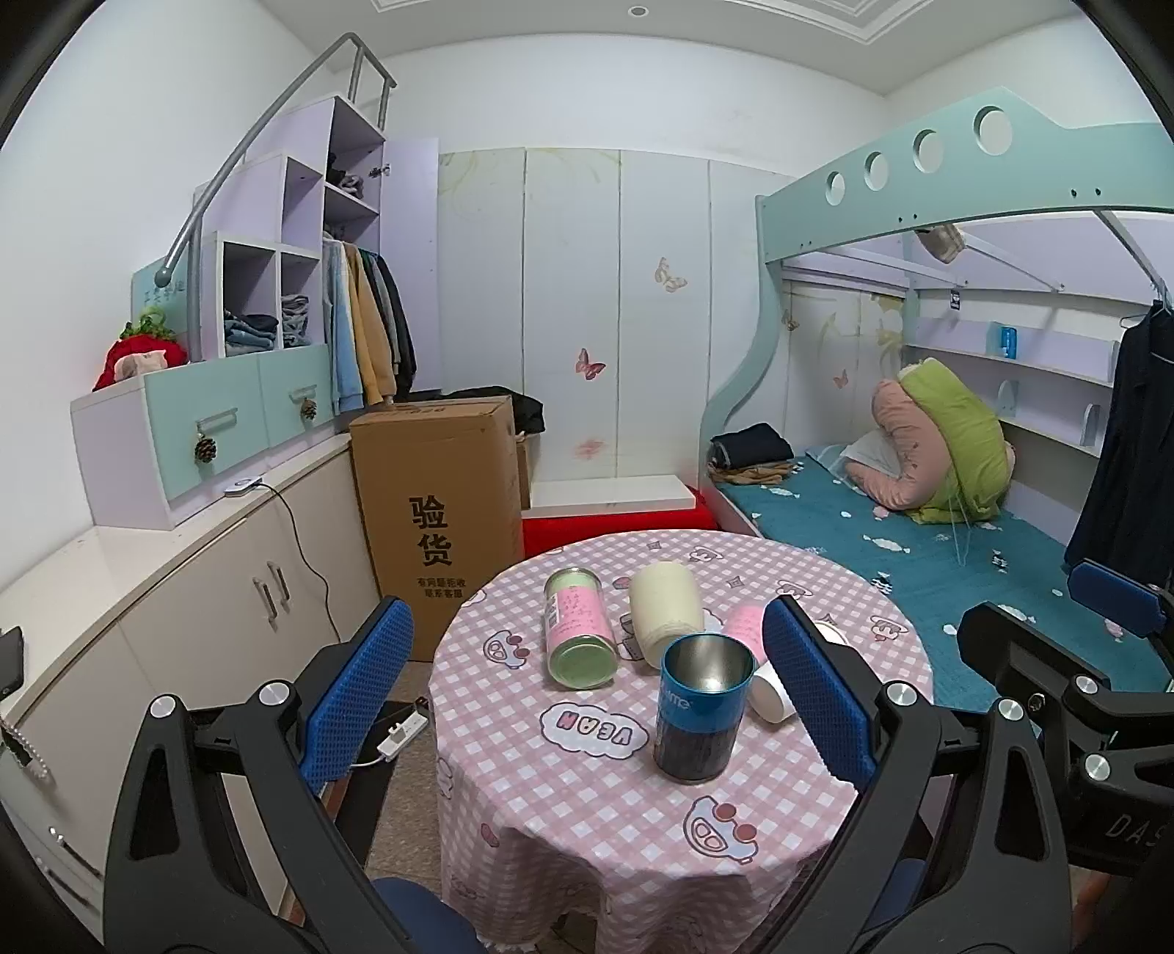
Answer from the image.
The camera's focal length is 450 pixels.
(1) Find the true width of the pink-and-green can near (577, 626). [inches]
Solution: 2.5 in
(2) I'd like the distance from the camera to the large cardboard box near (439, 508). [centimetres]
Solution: 122.0 cm
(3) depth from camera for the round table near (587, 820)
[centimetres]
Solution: 25.9 cm
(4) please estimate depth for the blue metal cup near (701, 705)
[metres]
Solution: 0.259 m
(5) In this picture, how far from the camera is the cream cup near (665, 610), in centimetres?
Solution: 42.3 cm
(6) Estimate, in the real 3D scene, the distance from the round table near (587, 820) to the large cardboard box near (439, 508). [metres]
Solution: 1.059 m
